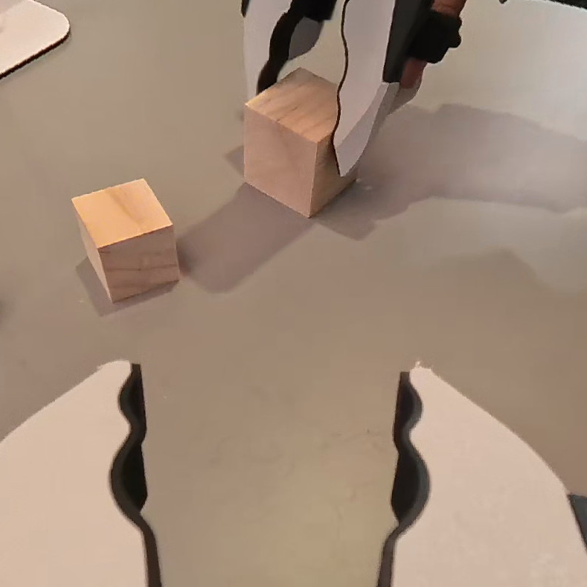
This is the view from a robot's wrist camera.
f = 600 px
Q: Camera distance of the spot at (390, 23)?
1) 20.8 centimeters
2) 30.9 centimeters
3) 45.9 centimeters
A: 2
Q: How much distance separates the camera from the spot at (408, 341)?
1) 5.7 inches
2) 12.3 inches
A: 2
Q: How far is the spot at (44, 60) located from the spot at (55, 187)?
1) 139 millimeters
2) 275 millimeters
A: 1
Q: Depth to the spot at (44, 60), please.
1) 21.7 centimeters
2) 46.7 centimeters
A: 2
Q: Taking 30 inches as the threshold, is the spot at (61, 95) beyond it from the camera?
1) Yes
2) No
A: 2
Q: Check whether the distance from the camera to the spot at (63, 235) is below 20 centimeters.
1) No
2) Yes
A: 1
